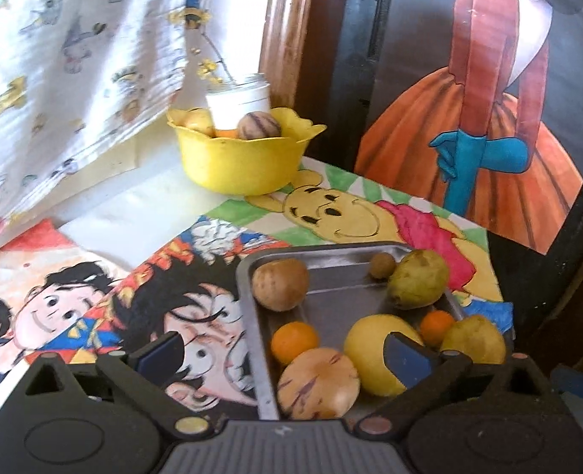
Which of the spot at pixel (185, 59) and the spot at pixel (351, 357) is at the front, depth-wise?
the spot at pixel (351, 357)
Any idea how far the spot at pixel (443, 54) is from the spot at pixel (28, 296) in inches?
31 inches
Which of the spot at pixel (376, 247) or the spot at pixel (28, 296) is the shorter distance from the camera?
the spot at pixel (28, 296)
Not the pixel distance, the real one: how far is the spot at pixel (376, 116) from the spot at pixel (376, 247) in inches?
18 inches
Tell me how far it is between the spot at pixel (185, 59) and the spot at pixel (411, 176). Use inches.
22 inches
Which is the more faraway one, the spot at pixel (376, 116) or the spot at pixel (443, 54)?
the spot at pixel (376, 116)
